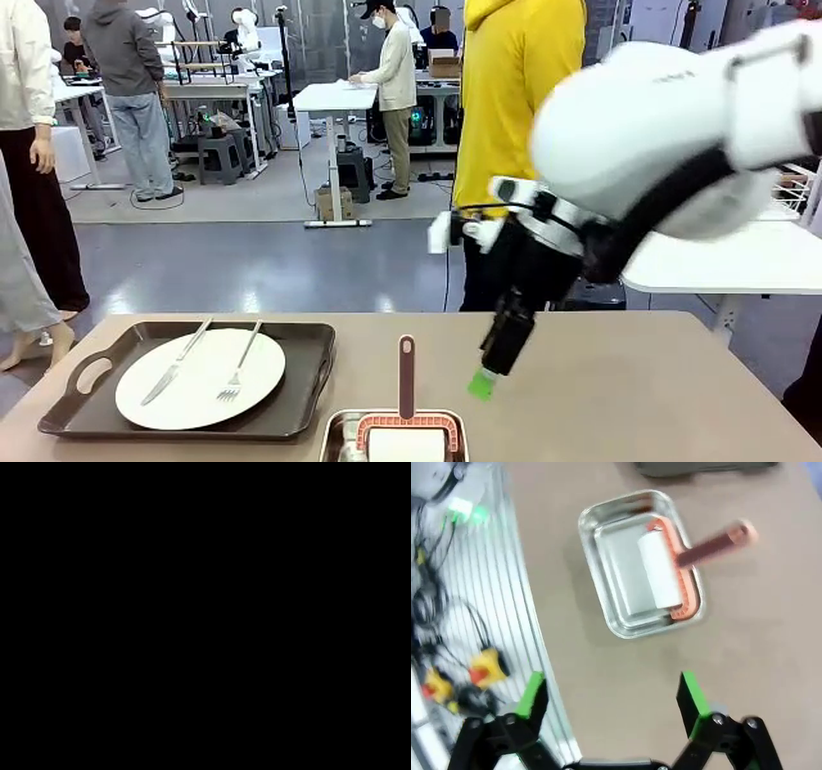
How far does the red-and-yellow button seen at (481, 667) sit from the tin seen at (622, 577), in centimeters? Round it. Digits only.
39
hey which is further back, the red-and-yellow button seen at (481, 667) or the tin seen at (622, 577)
red-and-yellow button
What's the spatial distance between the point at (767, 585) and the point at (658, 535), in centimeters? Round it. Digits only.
19
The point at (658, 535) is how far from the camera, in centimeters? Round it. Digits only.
28
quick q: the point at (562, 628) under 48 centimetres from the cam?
yep
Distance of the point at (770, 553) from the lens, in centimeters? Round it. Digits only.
31
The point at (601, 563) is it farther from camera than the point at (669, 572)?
yep
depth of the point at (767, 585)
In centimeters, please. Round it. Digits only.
31
